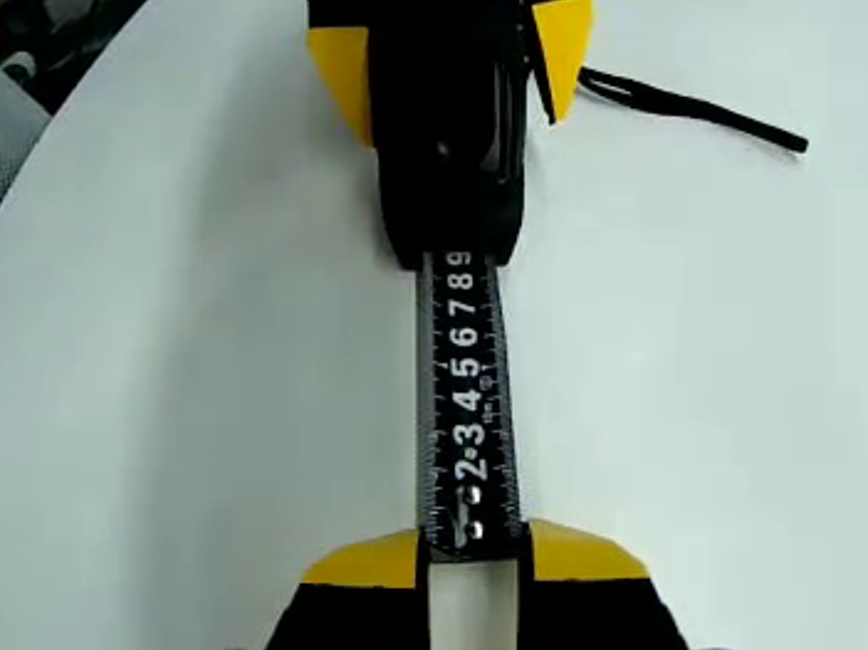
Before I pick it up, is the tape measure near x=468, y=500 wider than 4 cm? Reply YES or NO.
NO
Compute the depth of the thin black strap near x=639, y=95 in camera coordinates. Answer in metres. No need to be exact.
0.22 m
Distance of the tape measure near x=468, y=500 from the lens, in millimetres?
120 mm
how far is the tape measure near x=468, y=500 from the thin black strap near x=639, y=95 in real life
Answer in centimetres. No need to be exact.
19 cm
